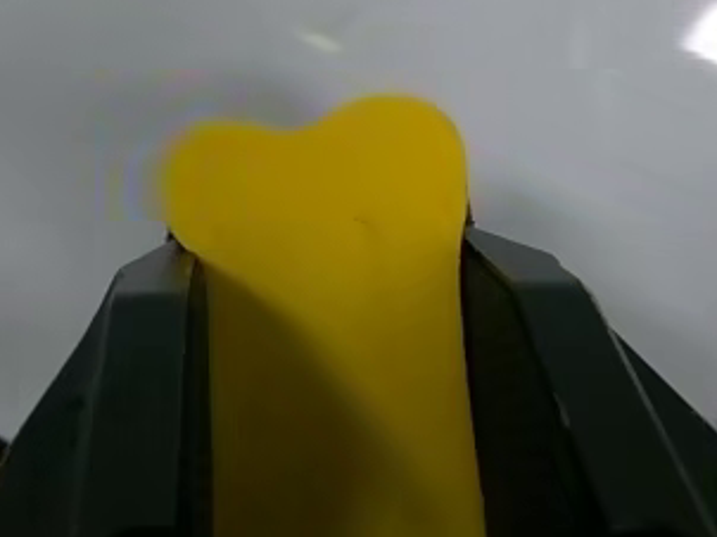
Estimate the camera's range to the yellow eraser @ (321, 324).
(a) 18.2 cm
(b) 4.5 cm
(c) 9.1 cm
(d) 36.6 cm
c
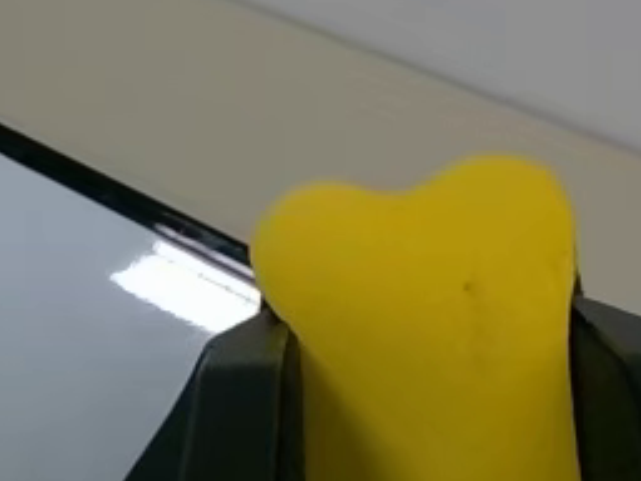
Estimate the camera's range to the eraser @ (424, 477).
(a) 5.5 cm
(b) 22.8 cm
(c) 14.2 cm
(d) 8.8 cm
d
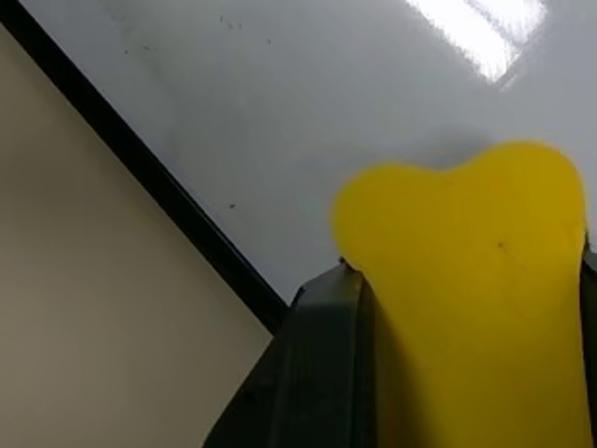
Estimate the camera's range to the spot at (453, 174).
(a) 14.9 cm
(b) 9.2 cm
b
